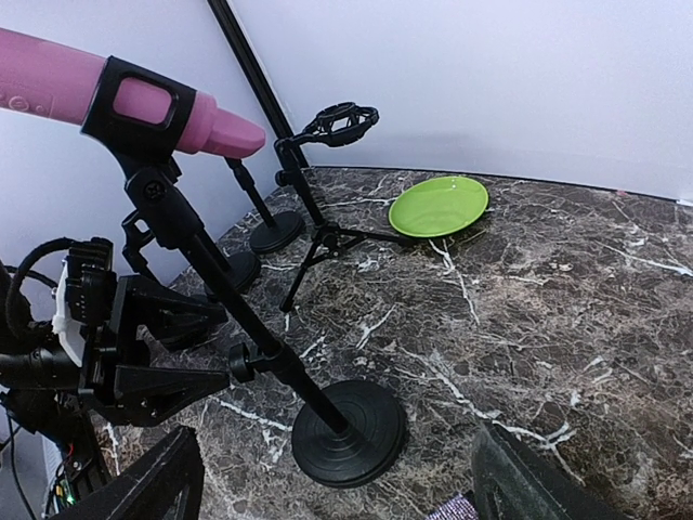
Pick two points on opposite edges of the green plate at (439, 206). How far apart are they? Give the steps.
True span: about 15.2 cm
Edges: (390, 223), (487, 190)
Apparent span = sqrt((487 - 390)^2 + (223 - 190)^2) = 102 px
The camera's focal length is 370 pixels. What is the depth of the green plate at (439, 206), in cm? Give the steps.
Depth = focal length * true span / apparent span = 370 * 15.2 / 102 = 55.1 cm
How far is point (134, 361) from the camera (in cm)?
25.3
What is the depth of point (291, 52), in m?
0.690
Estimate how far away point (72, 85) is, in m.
0.118
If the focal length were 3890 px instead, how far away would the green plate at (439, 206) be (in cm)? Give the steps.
Depth = focal length * true span / apparent span = 3890 * 15.2 / 102 = 579.7 cm
